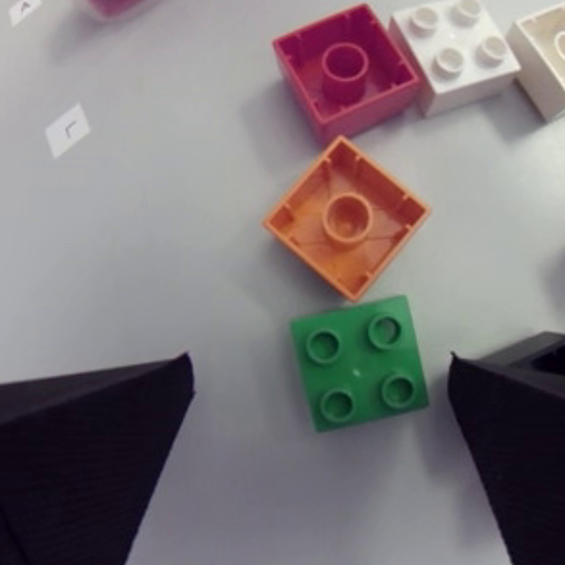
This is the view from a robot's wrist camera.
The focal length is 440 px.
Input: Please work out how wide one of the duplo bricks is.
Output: about 31 mm
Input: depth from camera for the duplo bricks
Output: about 111 mm
